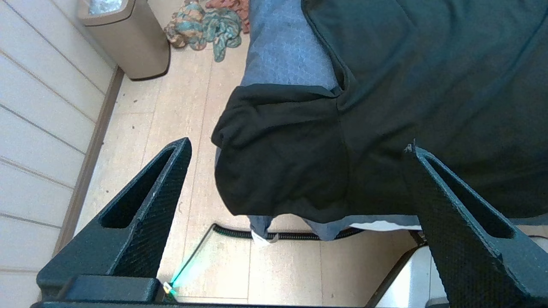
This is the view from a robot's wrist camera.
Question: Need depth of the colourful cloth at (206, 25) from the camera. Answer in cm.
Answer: 122.2 centimetres

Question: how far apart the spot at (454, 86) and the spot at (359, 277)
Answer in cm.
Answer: 66.6 centimetres

